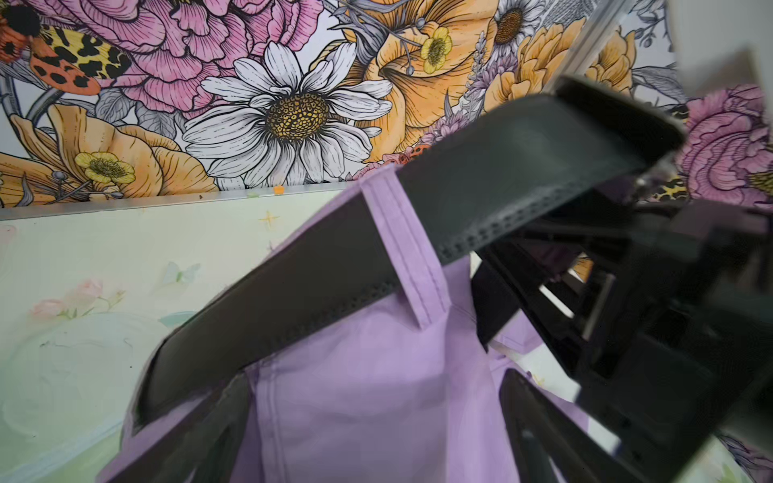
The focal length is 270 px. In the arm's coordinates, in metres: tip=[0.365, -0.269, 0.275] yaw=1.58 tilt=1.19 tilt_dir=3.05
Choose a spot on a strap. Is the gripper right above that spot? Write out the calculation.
Strap: pixel (398, 225)
Spot straight below the gripper: (320, 451)
Offset right in the picture ≈ -0.005 m, ignoring height (the point only appears right of the landing spot because of the viewpoint)
Offset up in the picture ≈ 0.030 m
Picture right, in the arm's axes = (cos(yaw), sin(yaw)) = (cos(1.58), sin(1.58)) = (-0.009, 1.000)
Picture up, in the arm's axes = (-sin(yaw), cos(yaw)) = (-1.000, -0.009)
Move = offset right × picture right + offset up × picture up = -0.005 × (-0.009, 1.000) + 0.030 × (-1.000, -0.009) = (-0.030, -0.005) m
Target = tip + move = (0.365, -0.269) + (-0.030, -0.005) = (0.335, -0.274) m
Length of the move = √((-0.030)² + (-0.005)²) = 0.030 m
Lined up (within 0.02 m)? 0.030 ≥ 0.02, so no
